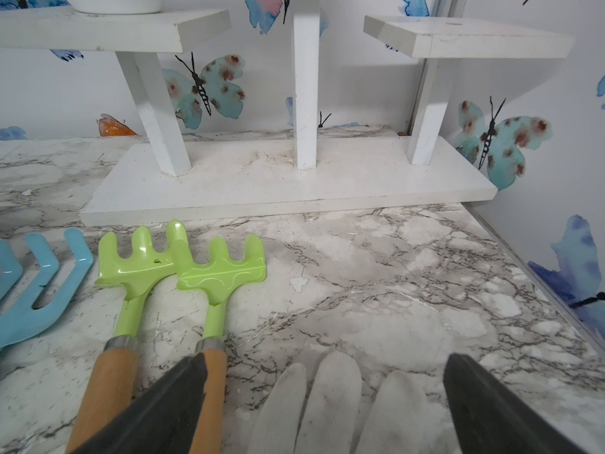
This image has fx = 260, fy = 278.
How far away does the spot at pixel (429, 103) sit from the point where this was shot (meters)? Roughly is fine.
Somewhere near 0.29 m.
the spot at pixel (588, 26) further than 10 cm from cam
Yes
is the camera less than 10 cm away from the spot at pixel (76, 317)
No
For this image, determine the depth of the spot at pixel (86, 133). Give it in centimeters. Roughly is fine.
It's about 45 cm away.
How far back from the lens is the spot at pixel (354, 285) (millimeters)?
About 226 mm from the camera.
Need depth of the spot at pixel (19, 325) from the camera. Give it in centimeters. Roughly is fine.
About 20 cm from the camera.
